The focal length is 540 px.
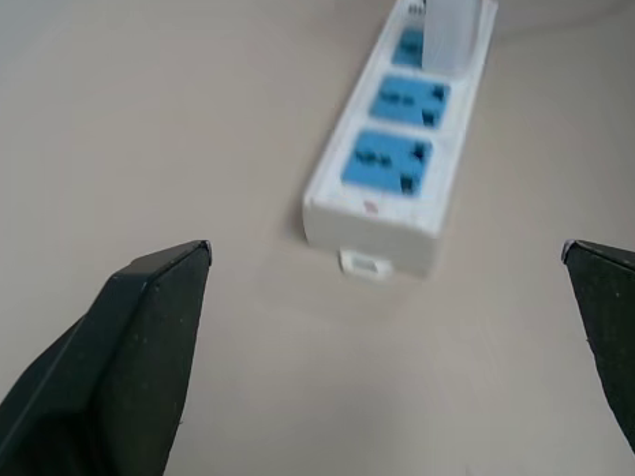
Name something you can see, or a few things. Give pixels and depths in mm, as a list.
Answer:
- white charger (455, 7): 229 mm

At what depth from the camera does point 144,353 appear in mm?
73

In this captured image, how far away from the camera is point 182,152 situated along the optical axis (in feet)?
0.903

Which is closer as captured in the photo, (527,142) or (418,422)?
(418,422)

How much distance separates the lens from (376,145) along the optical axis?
231mm

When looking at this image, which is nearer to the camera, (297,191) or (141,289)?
(141,289)

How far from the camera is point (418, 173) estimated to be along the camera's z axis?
0.725ft

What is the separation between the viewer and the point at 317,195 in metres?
0.219

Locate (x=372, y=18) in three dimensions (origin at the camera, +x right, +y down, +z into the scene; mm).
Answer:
(34, -139, 333)

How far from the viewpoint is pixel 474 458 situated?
0.183 metres

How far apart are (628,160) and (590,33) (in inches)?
4.14

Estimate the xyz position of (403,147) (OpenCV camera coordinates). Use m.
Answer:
(0.037, -0.039, 0.230)

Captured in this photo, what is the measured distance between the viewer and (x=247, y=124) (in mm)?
285

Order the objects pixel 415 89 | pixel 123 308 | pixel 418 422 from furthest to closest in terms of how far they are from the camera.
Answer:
1. pixel 415 89
2. pixel 418 422
3. pixel 123 308

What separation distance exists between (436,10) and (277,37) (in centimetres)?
12.4

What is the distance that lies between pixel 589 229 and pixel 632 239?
19mm

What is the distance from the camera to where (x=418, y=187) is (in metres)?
0.218
